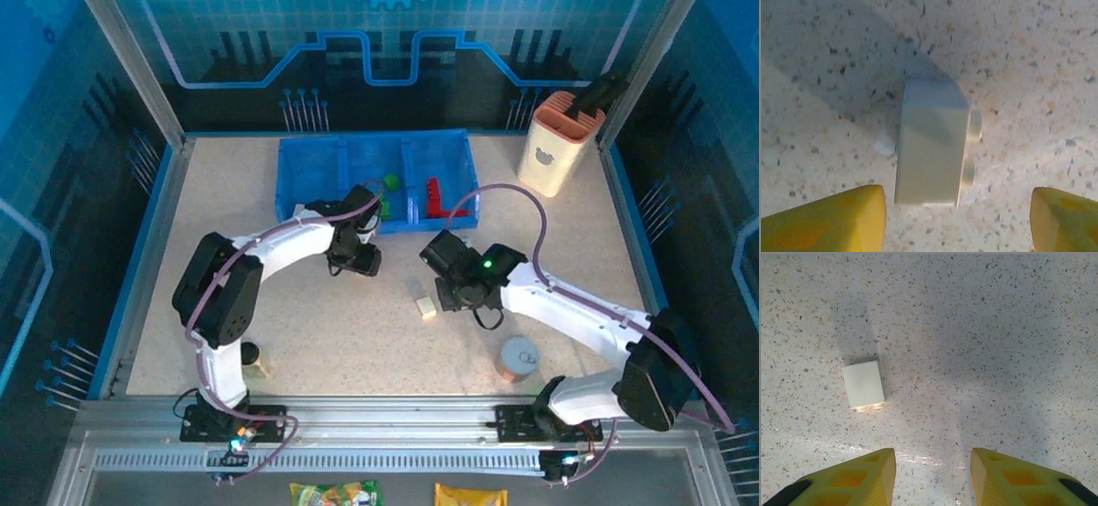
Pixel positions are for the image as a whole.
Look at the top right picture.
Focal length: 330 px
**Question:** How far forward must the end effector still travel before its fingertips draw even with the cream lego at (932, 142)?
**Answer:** 0.8 cm.

